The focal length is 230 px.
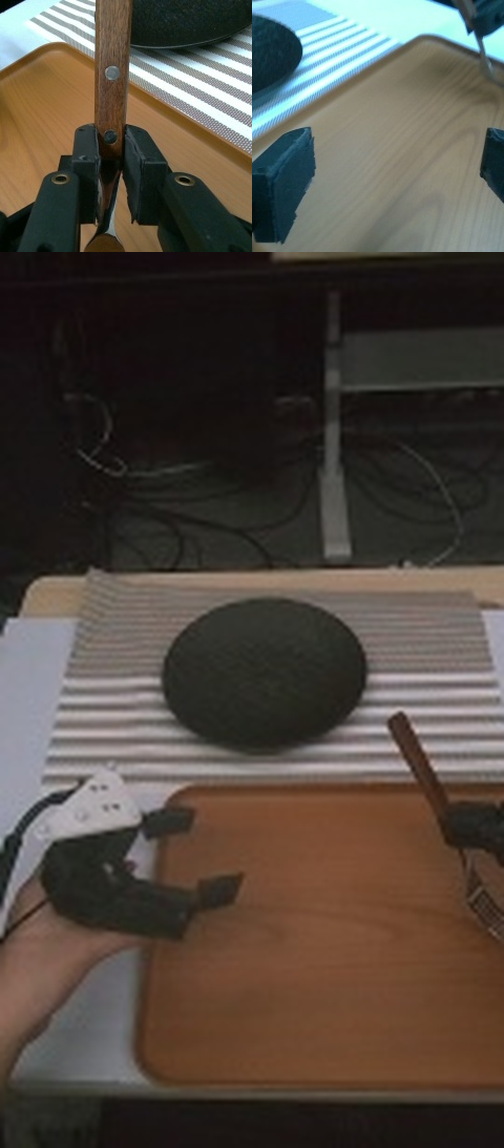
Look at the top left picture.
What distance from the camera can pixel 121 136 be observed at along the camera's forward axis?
0.089 meters

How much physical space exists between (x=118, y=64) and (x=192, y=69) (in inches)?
7.73

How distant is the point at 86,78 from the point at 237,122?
0.162m

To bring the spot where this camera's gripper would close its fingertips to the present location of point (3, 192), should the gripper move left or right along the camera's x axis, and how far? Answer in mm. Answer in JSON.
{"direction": "left", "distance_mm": 100}

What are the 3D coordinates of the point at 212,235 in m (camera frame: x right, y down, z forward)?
(0.017, 0.023, 0.050)

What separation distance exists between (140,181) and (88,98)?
18.8 centimetres

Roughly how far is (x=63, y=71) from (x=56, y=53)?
1.86 inches

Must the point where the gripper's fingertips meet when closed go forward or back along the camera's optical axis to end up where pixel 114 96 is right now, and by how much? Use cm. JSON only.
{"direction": "back", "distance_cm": 2.6}

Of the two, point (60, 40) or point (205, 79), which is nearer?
point (205, 79)

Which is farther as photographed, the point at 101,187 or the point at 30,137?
the point at 30,137

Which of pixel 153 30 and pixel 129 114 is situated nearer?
pixel 129 114

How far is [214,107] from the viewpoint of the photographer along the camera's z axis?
22.9 centimetres

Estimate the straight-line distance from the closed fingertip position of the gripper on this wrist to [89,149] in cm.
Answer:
3.7

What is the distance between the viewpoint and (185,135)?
0.689 ft

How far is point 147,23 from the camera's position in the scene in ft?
1.032

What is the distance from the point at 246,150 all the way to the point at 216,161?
27mm

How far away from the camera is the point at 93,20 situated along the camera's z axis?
35.6 cm

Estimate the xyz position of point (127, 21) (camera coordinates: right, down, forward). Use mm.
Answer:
(0, -38, 84)

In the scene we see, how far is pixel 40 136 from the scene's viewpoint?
0.226 meters

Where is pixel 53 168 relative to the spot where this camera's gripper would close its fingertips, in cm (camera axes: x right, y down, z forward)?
(-5.5, 3.1, 8.9)

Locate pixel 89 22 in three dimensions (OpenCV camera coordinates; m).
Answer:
(-0.057, -0.163, 0.353)

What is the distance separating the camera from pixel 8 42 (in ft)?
1.156

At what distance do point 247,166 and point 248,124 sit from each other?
4.5 centimetres

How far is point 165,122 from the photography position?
0.220 metres

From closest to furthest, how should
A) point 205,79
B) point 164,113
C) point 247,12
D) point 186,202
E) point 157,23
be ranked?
point 186,202 < point 164,113 < point 205,79 < point 247,12 < point 157,23

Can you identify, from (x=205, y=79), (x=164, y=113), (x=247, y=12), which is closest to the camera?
(x=164, y=113)

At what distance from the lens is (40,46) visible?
30.6cm
